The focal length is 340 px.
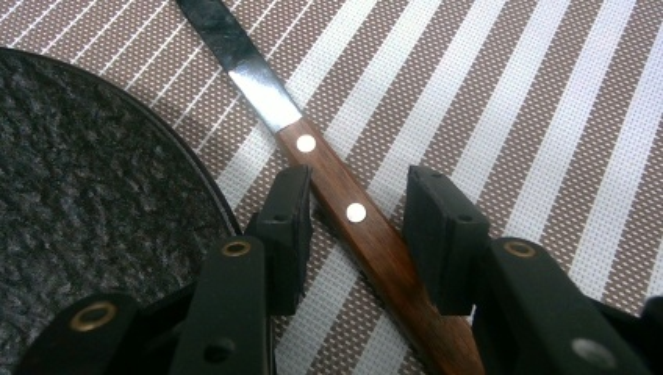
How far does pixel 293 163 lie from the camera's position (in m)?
0.113

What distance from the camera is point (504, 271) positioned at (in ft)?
0.200

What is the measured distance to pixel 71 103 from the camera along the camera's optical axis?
10.0cm

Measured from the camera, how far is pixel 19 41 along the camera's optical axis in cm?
13.1

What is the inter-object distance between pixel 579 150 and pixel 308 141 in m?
0.094

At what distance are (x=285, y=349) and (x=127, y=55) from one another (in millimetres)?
121

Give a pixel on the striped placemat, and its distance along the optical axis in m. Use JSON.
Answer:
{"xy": [548, 117], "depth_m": 0.121}

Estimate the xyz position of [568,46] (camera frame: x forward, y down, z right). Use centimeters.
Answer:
(12.9, -5.4, 9.1)

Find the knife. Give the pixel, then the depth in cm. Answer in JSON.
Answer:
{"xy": [344, 207], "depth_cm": 10.3}

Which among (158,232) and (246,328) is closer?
(246,328)

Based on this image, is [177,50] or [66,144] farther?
[177,50]

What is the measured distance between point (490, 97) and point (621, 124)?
0.047 m

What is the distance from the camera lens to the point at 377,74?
126 millimetres

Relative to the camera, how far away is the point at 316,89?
12.5cm

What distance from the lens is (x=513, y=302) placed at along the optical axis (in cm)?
5.6

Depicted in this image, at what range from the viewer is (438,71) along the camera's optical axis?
4.98 inches

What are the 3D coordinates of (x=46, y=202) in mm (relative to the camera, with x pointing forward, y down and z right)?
(99, 4, -84)

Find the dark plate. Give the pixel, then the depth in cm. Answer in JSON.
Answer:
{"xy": [86, 196], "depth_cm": 9.8}

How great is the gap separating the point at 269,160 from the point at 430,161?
0.055 m

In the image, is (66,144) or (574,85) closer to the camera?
(66,144)
